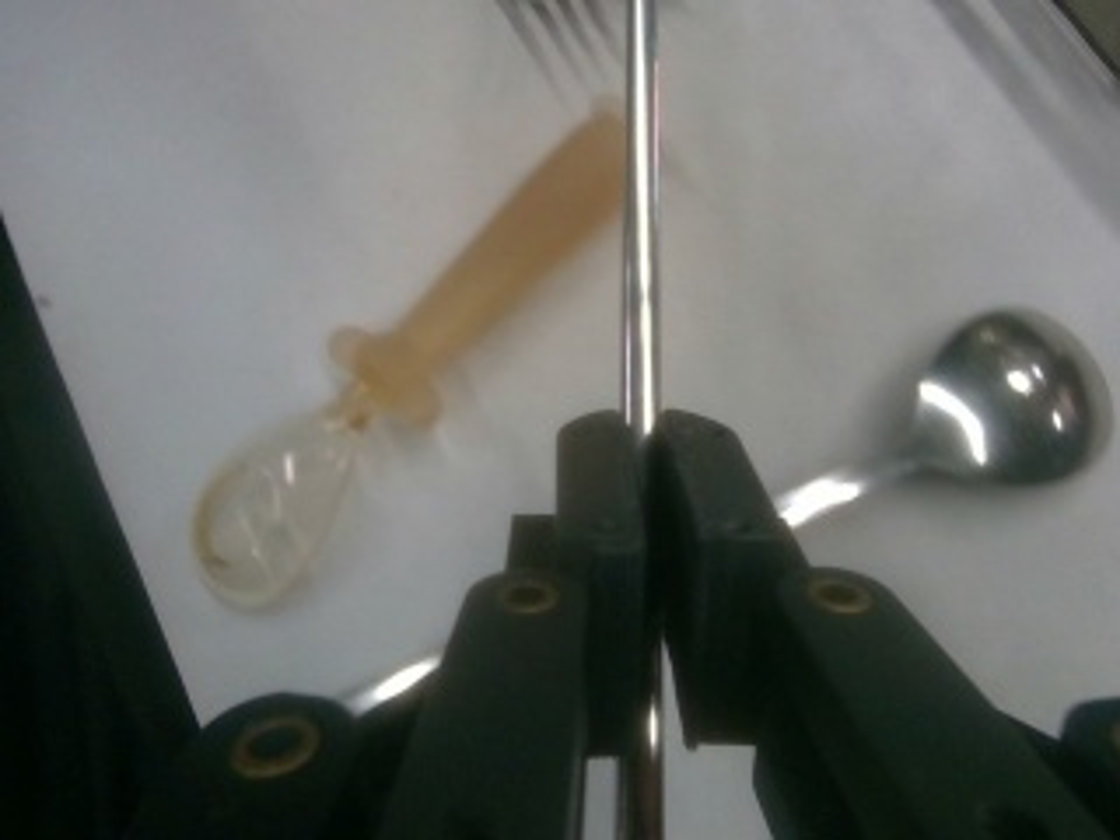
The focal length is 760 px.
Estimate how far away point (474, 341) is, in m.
0.163
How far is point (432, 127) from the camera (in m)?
0.177
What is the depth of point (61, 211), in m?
0.171
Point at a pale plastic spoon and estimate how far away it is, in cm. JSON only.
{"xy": [271, 498], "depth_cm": 14.0}
